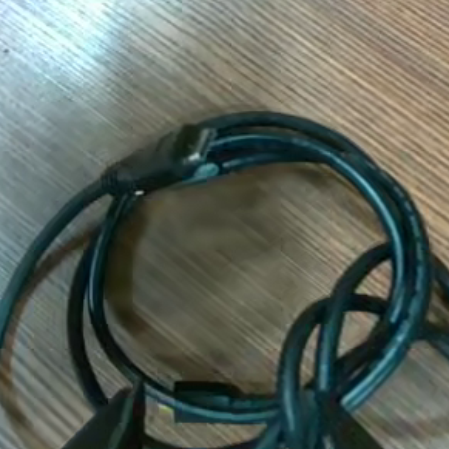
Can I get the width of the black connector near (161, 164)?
1.7 centimetres
